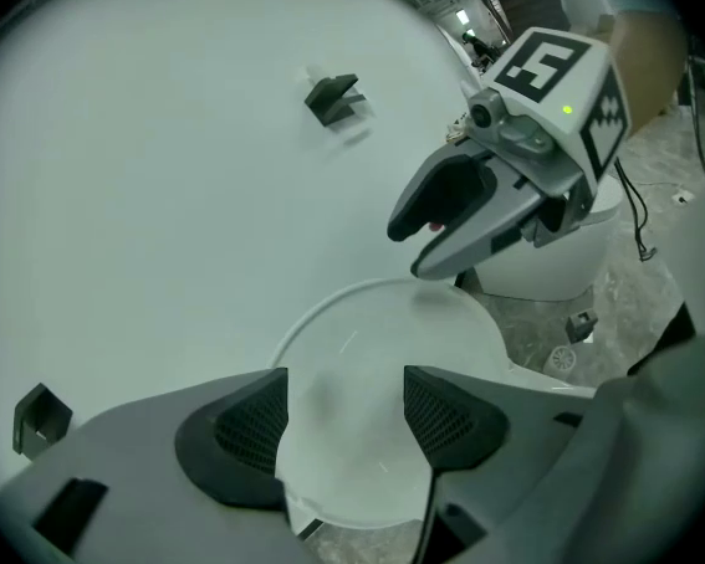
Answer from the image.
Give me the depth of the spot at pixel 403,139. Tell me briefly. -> About 66.0 centimetres.
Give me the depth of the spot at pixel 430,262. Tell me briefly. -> About 11.7 centimetres.
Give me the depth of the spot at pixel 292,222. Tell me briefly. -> About 40.9 centimetres.
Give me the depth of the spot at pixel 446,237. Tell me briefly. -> About 11.1 centimetres.
